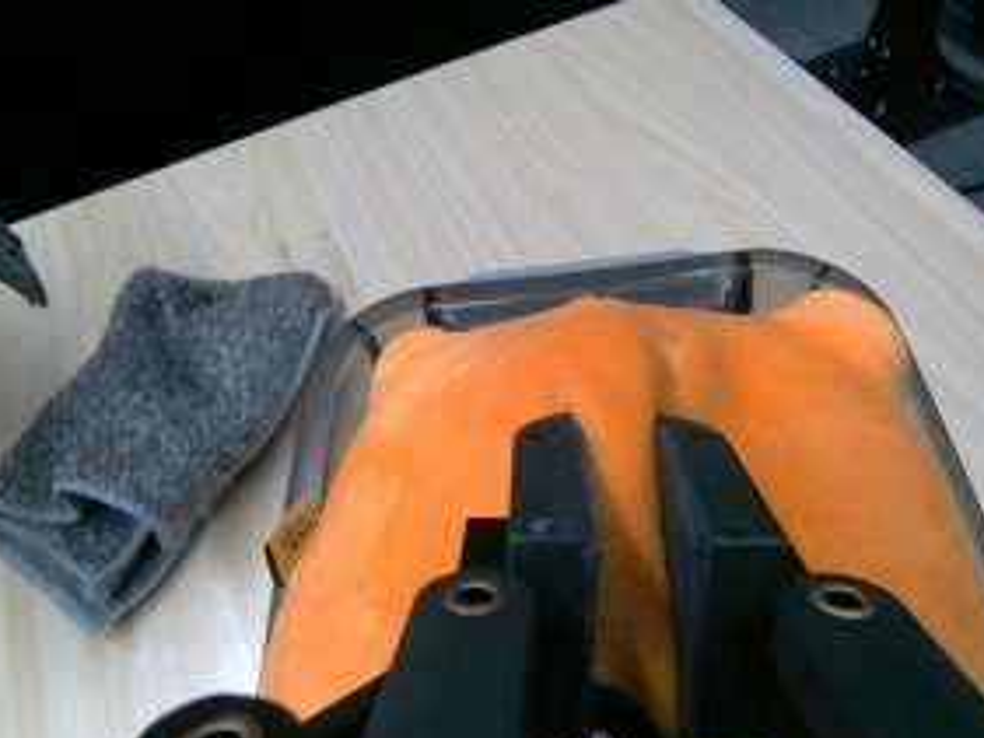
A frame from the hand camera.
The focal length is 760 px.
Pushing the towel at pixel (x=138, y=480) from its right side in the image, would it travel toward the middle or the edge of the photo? the edge
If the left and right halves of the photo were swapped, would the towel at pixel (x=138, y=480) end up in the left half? no
